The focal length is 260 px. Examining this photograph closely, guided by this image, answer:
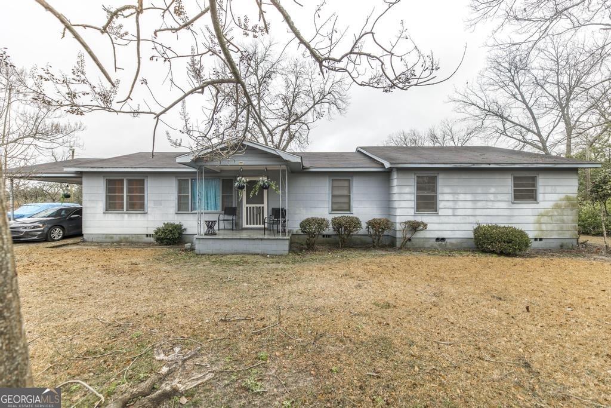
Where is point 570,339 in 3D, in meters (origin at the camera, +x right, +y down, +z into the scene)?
(3.18, 1.63, 3.08)

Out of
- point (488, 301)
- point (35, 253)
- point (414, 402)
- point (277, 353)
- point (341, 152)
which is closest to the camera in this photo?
point (414, 402)

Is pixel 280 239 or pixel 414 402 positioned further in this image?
pixel 280 239

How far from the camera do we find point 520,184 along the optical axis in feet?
29.3

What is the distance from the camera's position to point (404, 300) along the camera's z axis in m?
4.28

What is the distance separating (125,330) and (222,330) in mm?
1224

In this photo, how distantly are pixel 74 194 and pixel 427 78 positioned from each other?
31.5 meters

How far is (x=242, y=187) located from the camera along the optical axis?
9.08m

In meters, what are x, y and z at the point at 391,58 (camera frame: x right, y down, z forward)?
(0.96, -1.64, 2.89)

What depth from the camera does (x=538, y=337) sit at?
3.13 m

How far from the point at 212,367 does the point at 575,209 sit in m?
12.0

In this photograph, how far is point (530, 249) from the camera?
867 centimetres

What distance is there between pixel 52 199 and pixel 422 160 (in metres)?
28.9

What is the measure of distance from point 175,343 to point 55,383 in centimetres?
99

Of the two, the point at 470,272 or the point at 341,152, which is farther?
the point at 341,152

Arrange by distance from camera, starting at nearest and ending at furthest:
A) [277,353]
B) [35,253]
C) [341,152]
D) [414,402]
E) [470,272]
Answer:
[414,402]
[277,353]
[470,272]
[35,253]
[341,152]

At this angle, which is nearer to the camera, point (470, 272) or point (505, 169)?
point (470, 272)

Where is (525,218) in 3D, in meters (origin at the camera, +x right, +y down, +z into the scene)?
(7.60, 0.49, 8.88)

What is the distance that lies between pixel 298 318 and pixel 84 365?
2343mm

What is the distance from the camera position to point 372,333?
3209 mm

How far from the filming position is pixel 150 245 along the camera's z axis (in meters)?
9.50

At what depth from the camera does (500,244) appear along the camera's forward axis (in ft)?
26.0

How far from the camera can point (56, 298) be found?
4.27m
